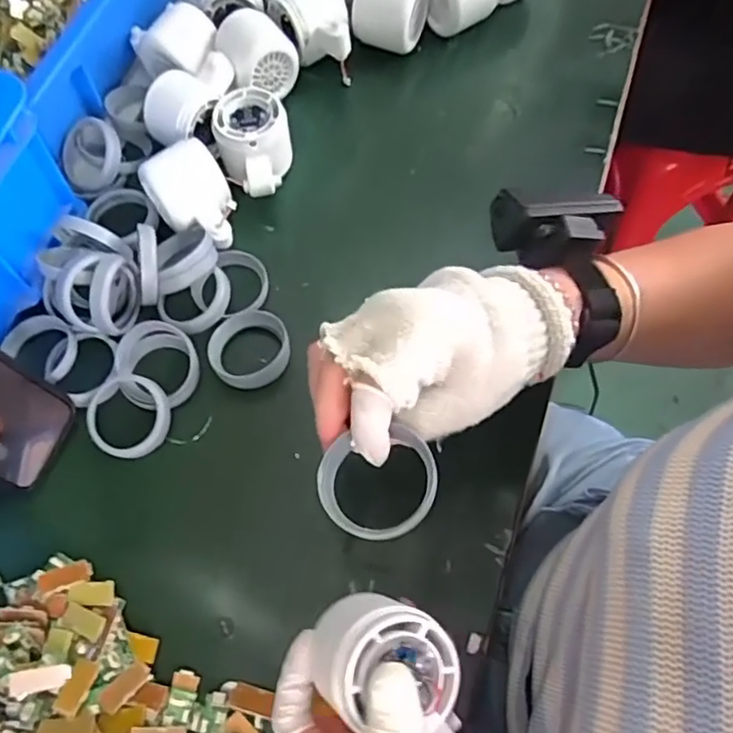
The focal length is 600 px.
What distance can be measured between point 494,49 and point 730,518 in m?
0.500

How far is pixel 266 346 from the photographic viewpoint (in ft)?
1.520

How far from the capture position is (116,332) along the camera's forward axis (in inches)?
17.55

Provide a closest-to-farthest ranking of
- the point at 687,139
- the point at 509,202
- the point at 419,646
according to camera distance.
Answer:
the point at 419,646 → the point at 509,202 → the point at 687,139

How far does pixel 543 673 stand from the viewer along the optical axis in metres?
0.350

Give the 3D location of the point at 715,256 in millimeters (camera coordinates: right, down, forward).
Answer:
(210, -63, 385)

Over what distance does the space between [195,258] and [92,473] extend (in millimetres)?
175

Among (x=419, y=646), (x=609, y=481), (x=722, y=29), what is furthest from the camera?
(x=722, y=29)

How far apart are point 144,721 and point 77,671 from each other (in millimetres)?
54

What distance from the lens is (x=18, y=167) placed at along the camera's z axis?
0.430 metres

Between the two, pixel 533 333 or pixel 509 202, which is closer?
pixel 533 333

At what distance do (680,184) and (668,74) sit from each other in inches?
13.00

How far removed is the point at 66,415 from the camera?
42.0cm

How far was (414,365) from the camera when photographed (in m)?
0.285

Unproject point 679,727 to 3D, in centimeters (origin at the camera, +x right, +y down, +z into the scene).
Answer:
(12.3, 14.4, 22.7)

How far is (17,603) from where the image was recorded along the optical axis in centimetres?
36.3

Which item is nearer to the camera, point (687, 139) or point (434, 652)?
point (434, 652)

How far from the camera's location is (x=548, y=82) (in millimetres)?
586

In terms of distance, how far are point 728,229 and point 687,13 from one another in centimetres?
52.4

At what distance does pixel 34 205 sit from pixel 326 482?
33.3cm

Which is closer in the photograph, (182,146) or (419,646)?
(419,646)

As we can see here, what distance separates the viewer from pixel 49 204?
476 mm

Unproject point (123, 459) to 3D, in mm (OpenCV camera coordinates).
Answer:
(-175, 68, 415)
